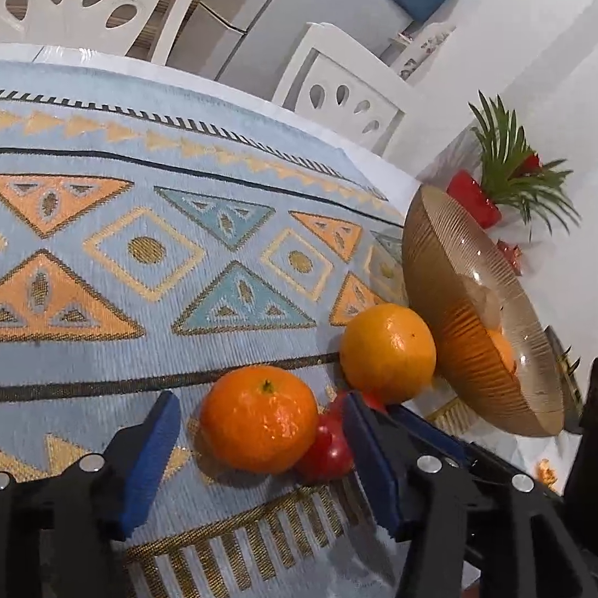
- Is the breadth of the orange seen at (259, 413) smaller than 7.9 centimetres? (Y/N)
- Y
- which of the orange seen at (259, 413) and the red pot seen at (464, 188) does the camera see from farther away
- The red pot
